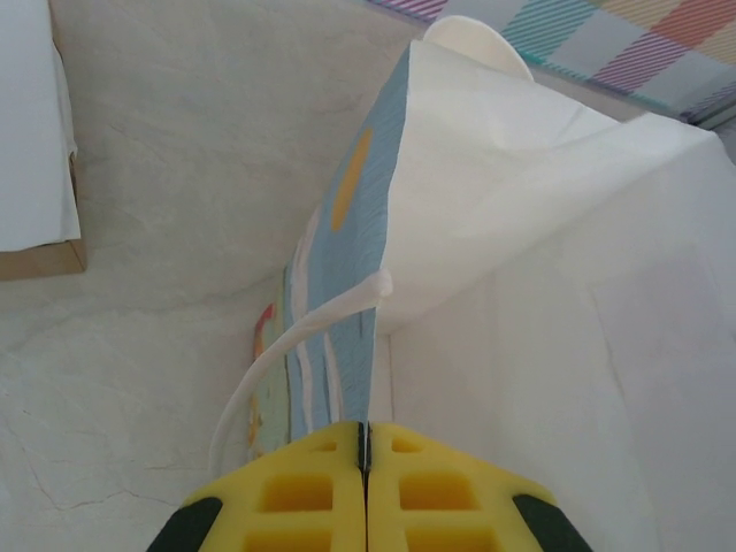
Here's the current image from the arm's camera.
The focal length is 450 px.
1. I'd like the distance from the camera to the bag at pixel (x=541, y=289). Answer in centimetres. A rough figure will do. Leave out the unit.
22
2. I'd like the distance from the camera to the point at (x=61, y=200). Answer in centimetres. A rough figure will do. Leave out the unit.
26
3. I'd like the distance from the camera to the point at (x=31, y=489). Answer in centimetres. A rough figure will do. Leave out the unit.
26
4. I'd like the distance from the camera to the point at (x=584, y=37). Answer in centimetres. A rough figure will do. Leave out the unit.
58
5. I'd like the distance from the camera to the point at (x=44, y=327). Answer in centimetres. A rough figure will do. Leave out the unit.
29
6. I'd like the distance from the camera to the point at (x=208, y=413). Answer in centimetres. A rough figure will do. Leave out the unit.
31
